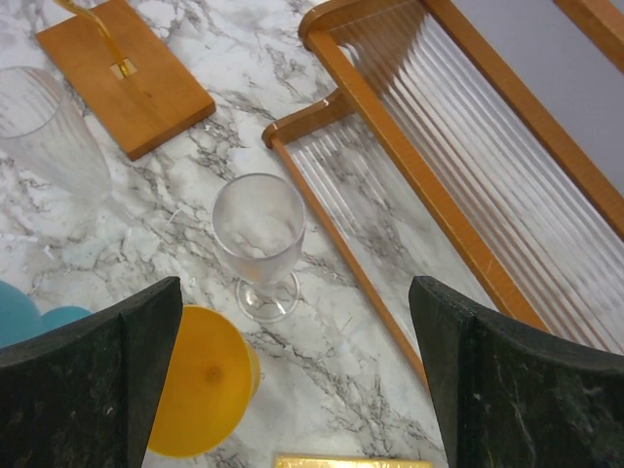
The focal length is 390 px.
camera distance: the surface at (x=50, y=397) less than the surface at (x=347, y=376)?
Yes

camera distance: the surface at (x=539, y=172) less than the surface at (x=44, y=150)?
No

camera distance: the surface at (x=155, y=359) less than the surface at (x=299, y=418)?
Yes

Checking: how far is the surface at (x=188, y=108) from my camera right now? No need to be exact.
About 454 mm

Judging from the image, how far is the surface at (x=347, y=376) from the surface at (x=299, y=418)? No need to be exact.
About 62 mm

